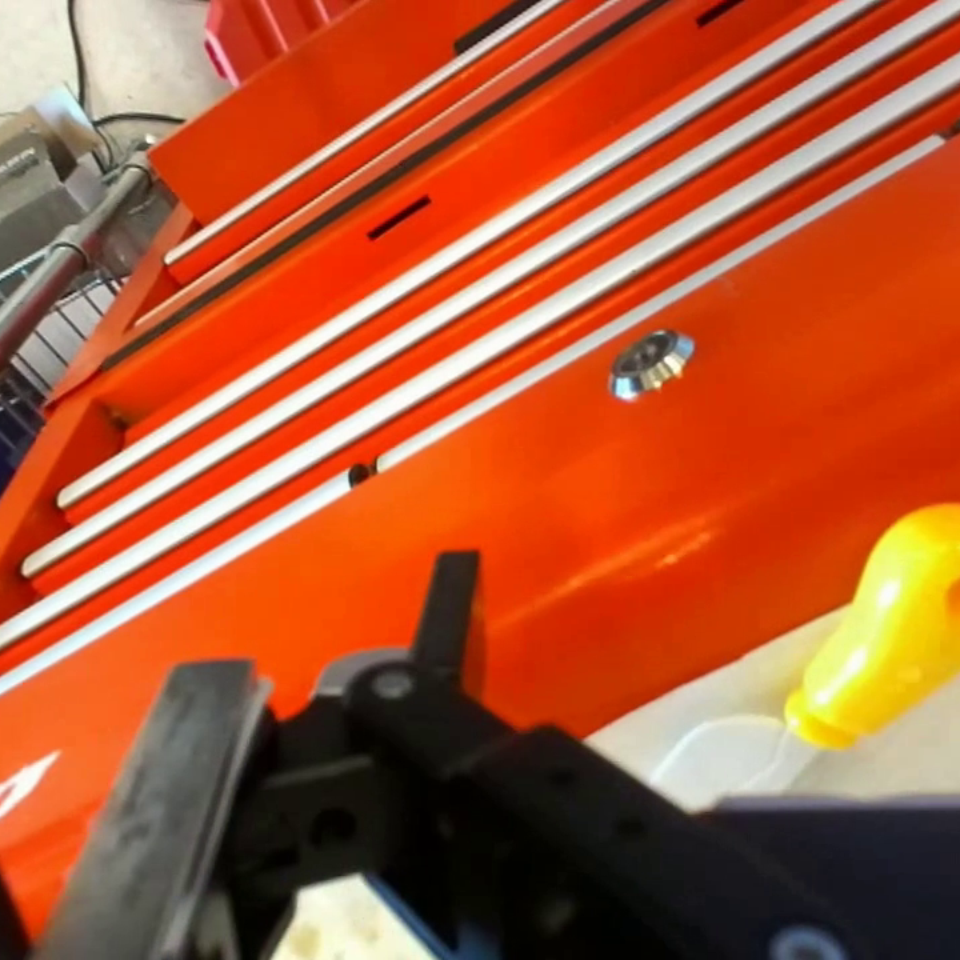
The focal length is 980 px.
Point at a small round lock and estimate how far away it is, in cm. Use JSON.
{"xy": [651, 363], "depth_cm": 22.8}
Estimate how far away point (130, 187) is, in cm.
93.7
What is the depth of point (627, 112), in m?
0.449
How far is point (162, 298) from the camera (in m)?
0.618
